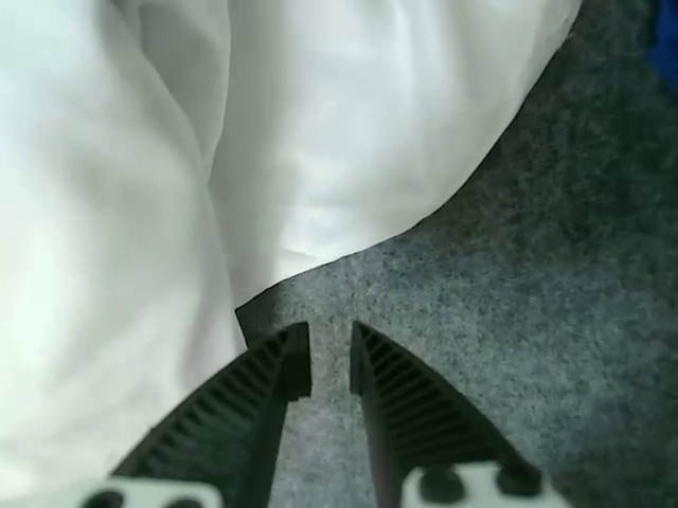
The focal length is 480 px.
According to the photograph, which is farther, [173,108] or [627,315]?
[627,315]

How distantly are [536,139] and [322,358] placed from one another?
0.360 ft

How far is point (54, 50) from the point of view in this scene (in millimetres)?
87

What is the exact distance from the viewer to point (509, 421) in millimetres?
174

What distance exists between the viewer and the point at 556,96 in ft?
0.513

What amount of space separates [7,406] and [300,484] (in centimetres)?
11.2

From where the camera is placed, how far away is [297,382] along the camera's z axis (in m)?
0.118

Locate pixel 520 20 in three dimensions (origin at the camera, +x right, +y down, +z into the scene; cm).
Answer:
(5.4, -7.0, 14.3)

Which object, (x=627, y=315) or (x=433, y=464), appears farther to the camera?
(x=627, y=315)

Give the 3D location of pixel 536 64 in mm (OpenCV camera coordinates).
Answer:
(61, -58, 147)

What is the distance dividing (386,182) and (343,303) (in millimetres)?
49

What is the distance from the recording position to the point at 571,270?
0.163 meters

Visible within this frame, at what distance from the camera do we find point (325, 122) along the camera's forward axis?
159mm

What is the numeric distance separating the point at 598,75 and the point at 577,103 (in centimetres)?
1.0

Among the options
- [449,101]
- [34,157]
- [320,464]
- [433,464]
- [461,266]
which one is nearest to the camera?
[433,464]

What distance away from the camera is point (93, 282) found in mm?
115

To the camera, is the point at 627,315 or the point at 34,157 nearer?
the point at 34,157

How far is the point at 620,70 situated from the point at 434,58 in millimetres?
61

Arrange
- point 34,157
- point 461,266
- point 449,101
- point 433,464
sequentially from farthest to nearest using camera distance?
point 461,266 → point 449,101 → point 34,157 → point 433,464

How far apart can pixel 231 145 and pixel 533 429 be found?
0.481 feet

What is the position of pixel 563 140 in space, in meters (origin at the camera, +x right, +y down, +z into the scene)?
(0.074, -0.038, 0.158)

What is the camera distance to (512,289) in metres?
0.168

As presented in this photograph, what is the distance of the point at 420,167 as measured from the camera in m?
0.159
